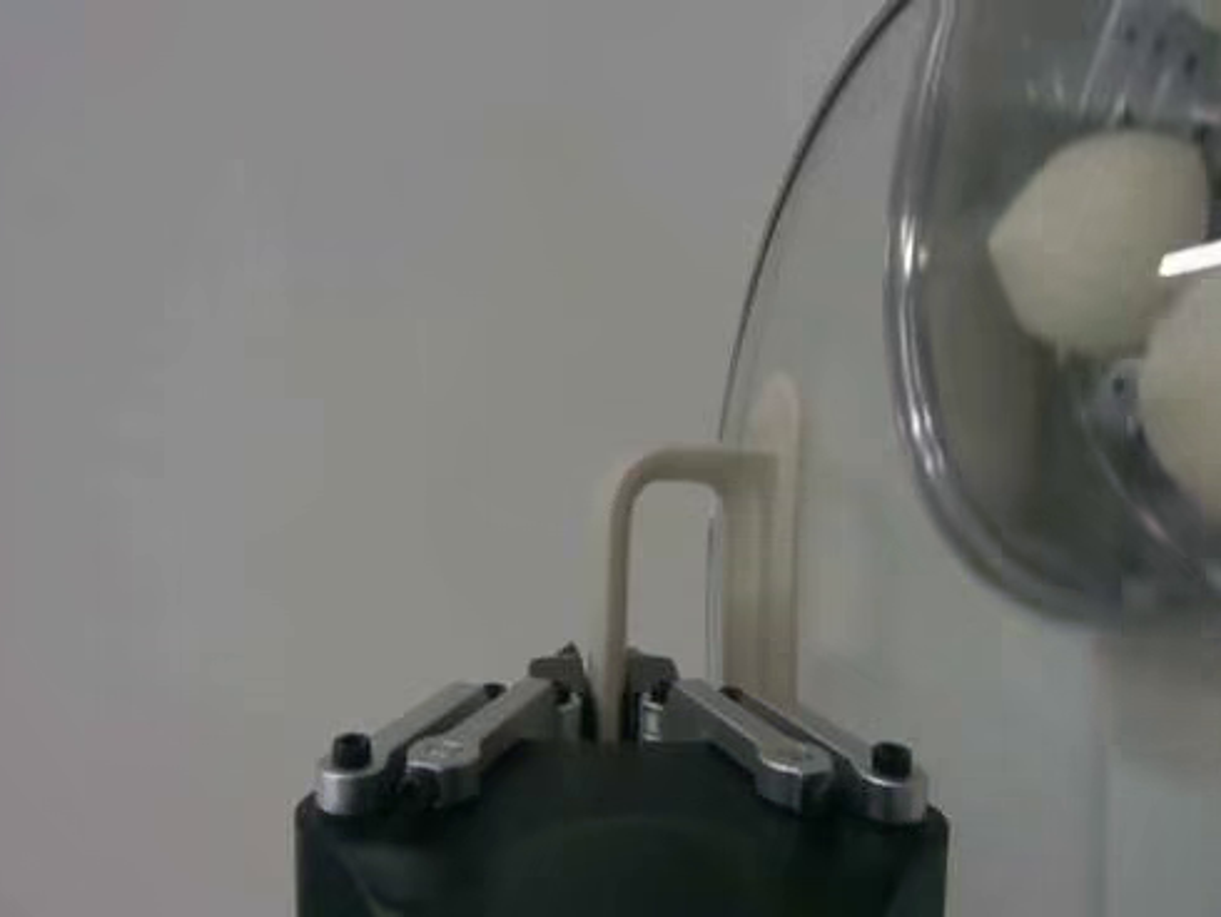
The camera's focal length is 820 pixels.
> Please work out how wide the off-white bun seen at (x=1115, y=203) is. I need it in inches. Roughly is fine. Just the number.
2
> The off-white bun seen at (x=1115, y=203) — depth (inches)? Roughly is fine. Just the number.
11
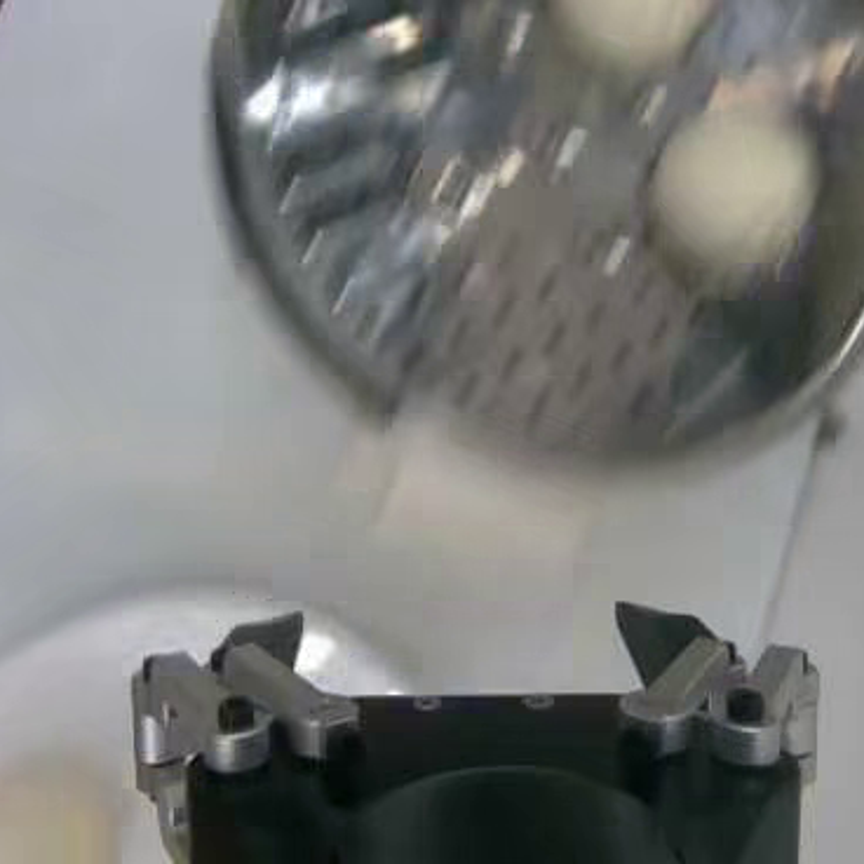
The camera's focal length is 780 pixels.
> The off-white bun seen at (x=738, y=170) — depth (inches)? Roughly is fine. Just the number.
13
